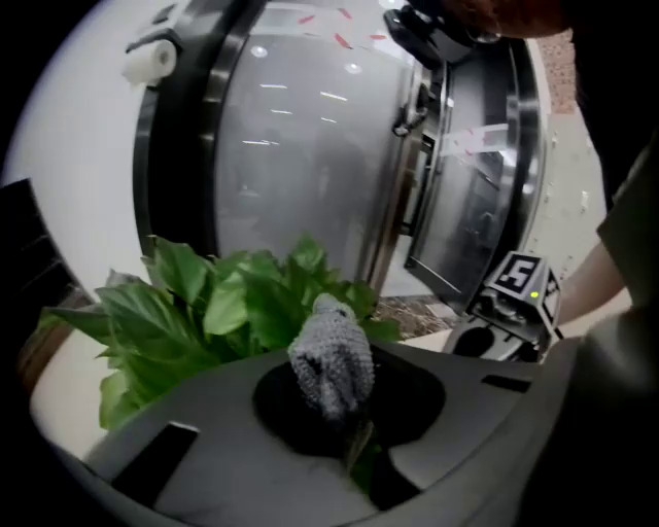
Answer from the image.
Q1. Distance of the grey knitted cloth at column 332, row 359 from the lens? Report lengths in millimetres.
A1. Around 64 mm

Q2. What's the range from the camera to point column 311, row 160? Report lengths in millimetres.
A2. Around 439 mm

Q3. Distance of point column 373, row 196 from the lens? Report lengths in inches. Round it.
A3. Around 21 in

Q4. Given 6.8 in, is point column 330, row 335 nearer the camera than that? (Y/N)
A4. Y

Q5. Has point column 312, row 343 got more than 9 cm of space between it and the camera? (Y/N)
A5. N

